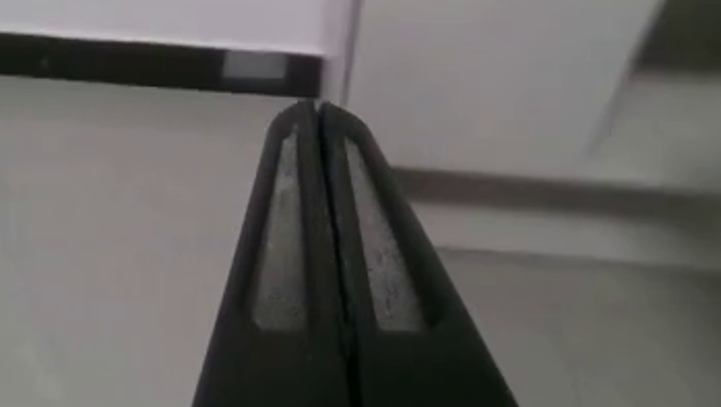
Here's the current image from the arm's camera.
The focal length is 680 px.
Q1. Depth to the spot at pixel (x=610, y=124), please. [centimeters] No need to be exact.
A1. 74 centimeters

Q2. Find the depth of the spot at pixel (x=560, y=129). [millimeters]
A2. 643 millimeters

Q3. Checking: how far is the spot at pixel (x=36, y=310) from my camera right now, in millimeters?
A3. 658 millimeters

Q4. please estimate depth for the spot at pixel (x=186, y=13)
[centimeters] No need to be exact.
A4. 81 centimeters

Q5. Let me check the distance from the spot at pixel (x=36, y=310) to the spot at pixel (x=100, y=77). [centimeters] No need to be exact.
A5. 34 centimeters

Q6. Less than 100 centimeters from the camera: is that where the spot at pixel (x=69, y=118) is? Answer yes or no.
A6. yes

